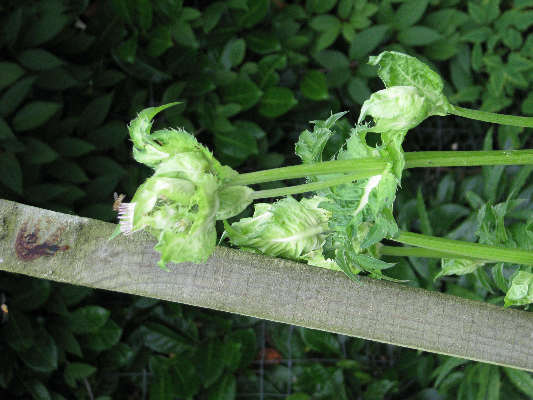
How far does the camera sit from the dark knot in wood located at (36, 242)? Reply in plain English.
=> From where the picture was taken, the dark knot in wood located at (36, 242) is about 422 millimeters away.
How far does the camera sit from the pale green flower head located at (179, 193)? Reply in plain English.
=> From where the picture was taken, the pale green flower head located at (179, 193) is about 359 millimeters away.
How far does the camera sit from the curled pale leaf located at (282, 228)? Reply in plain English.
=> From where the picture was taken, the curled pale leaf located at (282, 228) is about 430 millimeters away.
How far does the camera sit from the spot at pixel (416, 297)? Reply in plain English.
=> From where the picture was taken, the spot at pixel (416, 297) is about 433 millimeters away.
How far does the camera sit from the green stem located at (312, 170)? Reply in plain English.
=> From where the picture was taken, the green stem located at (312, 170) is about 359 millimeters away.
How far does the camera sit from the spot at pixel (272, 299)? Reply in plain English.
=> From where the picture was taken, the spot at pixel (272, 299) is about 429 millimeters away.
